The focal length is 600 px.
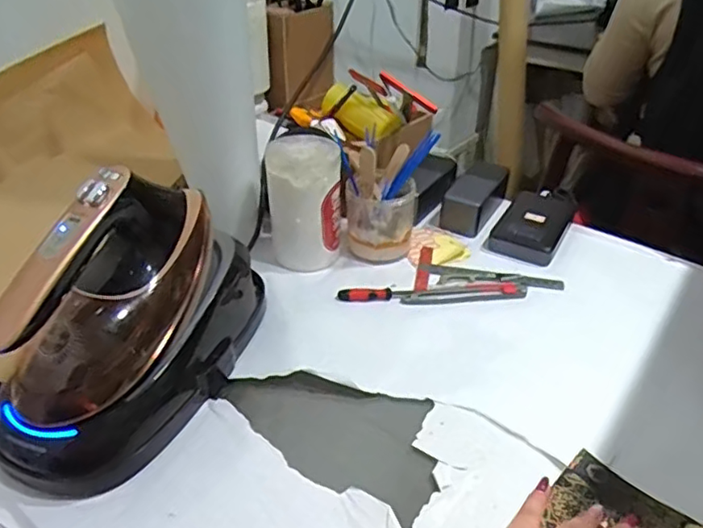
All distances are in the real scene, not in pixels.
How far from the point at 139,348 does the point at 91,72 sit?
0.464 meters

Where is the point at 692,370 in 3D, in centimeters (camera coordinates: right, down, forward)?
(32.7, 10.2, 58.8)

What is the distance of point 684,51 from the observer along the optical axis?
98.6 centimetres

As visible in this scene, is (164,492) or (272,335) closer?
(164,492)

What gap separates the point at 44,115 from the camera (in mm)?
766

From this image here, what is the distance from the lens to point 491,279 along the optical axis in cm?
70.3

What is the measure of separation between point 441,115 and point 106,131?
3.221 feet

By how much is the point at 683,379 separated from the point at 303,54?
62.8 cm

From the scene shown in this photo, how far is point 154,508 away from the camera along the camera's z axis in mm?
466

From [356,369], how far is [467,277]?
19.7 cm

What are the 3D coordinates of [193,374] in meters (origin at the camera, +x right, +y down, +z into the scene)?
(-0.142, 0.099, 0.539)

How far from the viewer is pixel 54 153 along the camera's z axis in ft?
2.640

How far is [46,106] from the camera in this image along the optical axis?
0.764m

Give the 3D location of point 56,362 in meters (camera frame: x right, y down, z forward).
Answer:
(-0.234, 0.078, 0.473)

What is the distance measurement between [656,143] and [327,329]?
790mm

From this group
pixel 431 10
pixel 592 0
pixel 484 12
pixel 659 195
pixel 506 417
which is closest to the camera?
pixel 506 417

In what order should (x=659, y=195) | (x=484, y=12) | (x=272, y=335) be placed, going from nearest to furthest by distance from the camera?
(x=272, y=335) → (x=659, y=195) → (x=484, y=12)

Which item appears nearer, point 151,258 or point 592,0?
point 151,258

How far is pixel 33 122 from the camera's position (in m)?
0.759

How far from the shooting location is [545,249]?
0.747 metres

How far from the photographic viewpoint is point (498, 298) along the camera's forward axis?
2.233 feet

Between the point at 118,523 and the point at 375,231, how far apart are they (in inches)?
16.41

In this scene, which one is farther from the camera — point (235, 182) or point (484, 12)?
point (484, 12)
